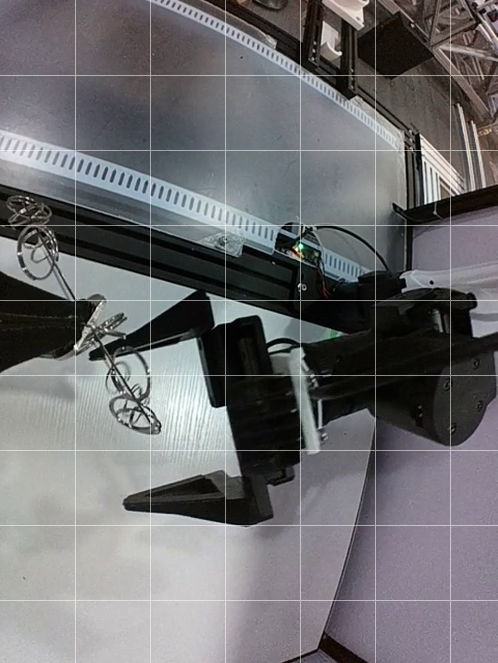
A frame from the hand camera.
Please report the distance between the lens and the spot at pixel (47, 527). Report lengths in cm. 32.8 cm.
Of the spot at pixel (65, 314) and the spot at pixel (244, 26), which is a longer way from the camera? The spot at pixel (244, 26).
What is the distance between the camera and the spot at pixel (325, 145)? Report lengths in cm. 59.5 cm.
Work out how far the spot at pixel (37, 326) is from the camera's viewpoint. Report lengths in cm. 6.9 cm.
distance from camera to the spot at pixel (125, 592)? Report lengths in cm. 36.8 cm.
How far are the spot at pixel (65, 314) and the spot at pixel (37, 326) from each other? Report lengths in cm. 1.2 cm.
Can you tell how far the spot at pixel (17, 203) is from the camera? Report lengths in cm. 33.1 cm.
